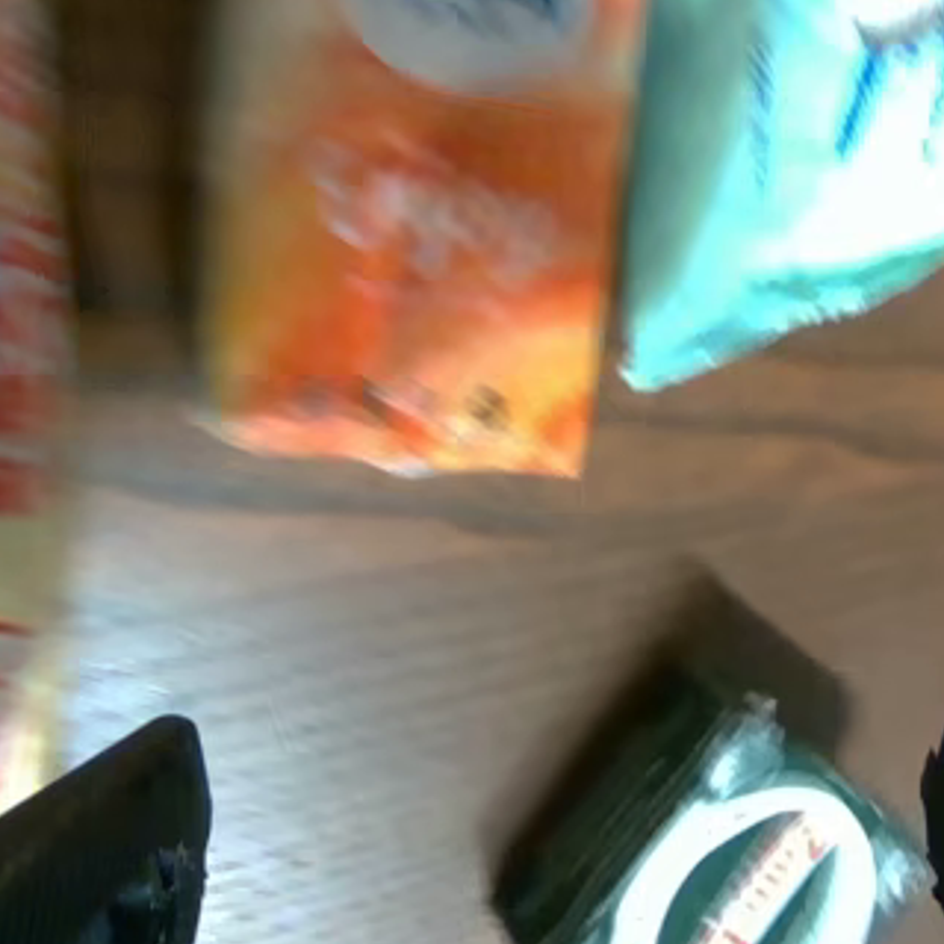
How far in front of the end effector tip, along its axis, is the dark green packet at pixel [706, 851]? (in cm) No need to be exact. 5 cm along the approach axis.
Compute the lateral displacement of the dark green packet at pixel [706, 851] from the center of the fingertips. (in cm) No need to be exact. For the dark green packet at pixel [706, 851]: 3 cm to the right.
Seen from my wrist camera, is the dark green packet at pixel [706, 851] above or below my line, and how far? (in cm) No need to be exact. Nudge it 7 cm down.
